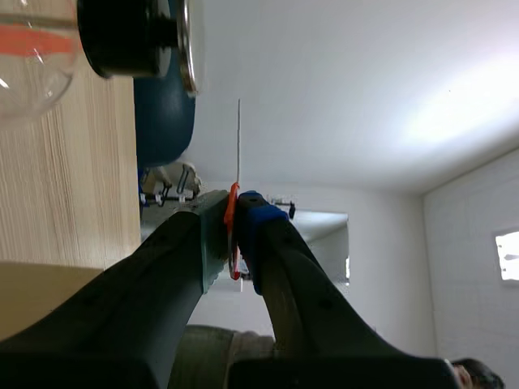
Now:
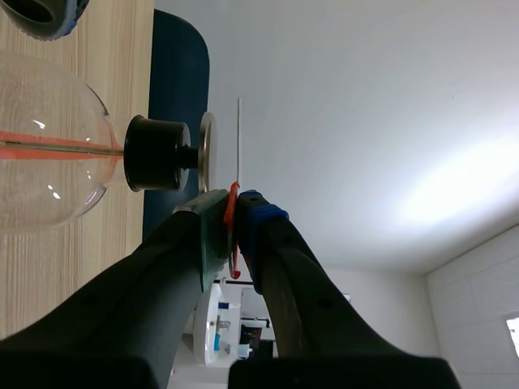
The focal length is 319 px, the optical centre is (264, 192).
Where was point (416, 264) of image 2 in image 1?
[415, 185]
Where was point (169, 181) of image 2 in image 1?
[144, 63]
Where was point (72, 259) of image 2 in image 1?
[60, 176]
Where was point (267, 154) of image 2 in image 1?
[266, 69]
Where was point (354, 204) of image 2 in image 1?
[357, 124]
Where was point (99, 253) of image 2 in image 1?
[90, 170]
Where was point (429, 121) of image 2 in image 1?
[446, 29]
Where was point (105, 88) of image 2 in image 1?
out of view
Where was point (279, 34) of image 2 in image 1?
out of view
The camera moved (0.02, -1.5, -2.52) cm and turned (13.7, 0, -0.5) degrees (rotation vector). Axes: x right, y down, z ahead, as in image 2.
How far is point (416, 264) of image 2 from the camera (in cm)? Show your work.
Same point in image 1: (415, 185)
Lens distortion: small
With the camera's turn undone = (415, 185) rotated by (-13.7, 0, 0.5) degrees = (418, 264)
Parallax in x = 418 - 416 = 2 px, too small to triangulate
Depth: about 242.6 cm
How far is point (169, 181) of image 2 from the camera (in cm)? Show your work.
Same point in image 1: (144, 63)
Lens distortion: small
With the camera's turn undone = (144, 63) rotated by (-13.7, 0, 0.5) degrees = (152, 144)
Parallax in y = 144 - 181 = -37 px
Pixels from centre = 144 - 192 = -48 px
Depth = (focal length * move down - pixels from centre * move ahead) / parallax = (319 * (-1.5) - (-48) * (-2.52)) / (-37) = (-478.5 - 120.96) / (-37) = -599.46 / (-37) = 16.2 cm
